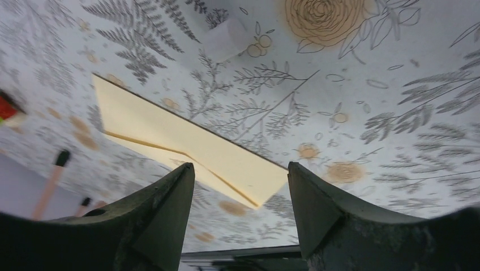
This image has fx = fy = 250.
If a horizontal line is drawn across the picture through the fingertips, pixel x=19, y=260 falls below it.
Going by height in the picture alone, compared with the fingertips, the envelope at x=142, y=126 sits higher.
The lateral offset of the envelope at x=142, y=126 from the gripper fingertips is 4.3 inches to the left.
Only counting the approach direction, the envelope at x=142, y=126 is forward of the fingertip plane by 3.9 inches.
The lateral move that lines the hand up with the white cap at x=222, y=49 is 0.5 inches to the left.
